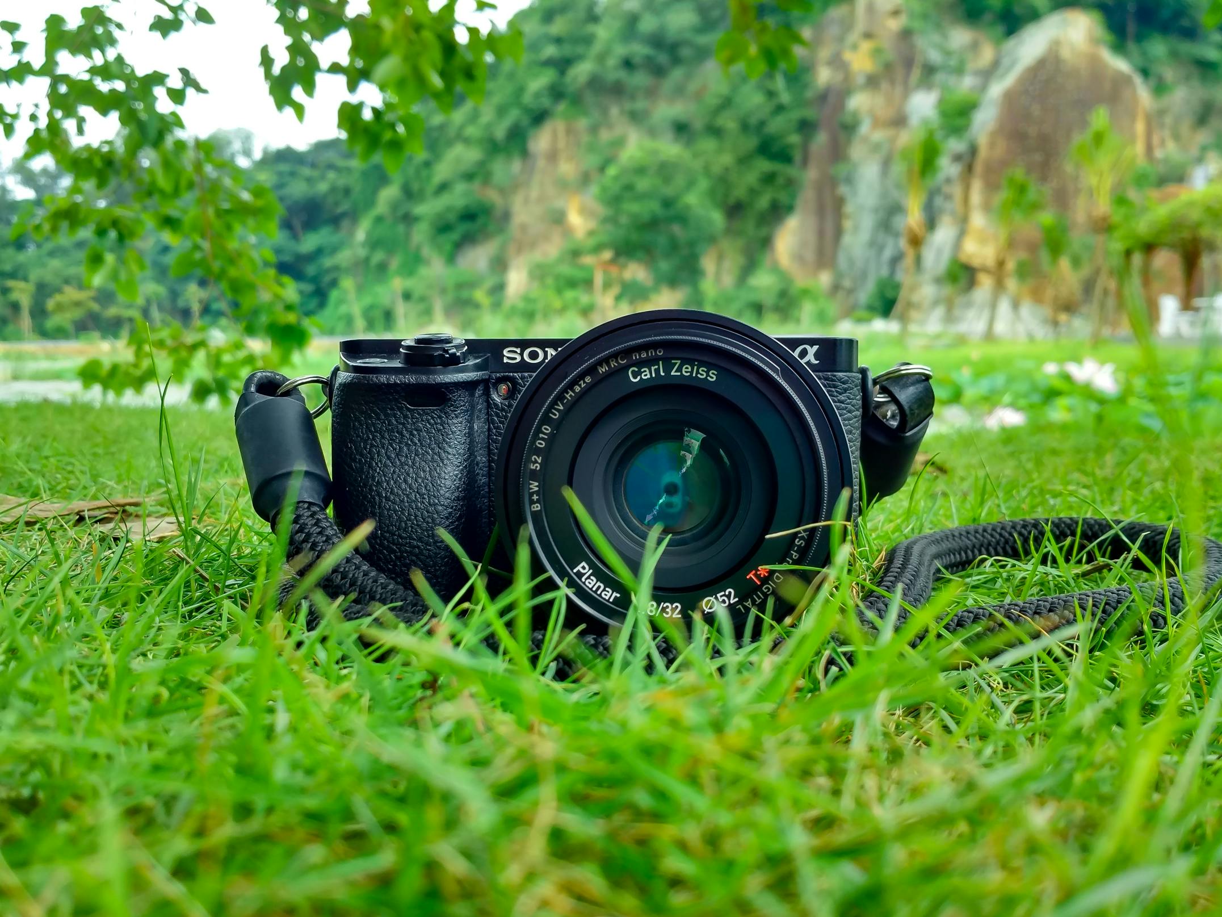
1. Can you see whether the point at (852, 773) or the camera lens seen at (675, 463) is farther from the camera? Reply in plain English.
My answer is the camera lens seen at (675, 463).
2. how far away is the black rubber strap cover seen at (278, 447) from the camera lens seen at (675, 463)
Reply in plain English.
Around 8.0 cm, point to point.
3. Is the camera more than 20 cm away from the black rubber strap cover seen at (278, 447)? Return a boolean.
True
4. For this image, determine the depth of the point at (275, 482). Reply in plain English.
27.1 cm from the camera.
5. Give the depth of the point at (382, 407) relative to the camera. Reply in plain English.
It's roughly 28.2 cm from the lens.
